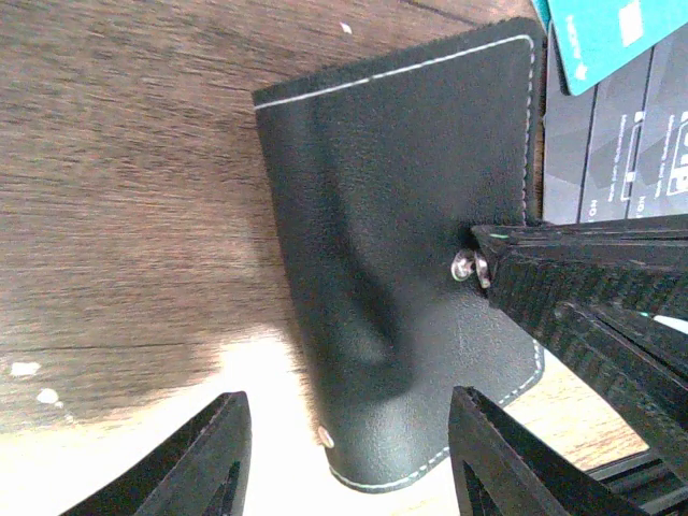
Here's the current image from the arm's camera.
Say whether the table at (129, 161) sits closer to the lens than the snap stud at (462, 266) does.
Yes.

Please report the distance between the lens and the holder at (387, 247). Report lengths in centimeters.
Around 9.4 cm.

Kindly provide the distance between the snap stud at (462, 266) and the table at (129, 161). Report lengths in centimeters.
Around 7.9 cm.

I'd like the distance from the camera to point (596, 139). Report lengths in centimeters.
Around 13.6 cm.

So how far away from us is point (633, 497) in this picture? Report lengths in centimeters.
Around 24.4 cm.

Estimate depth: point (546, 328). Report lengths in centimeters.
Around 8.9 cm.

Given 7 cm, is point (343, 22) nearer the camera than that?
No.

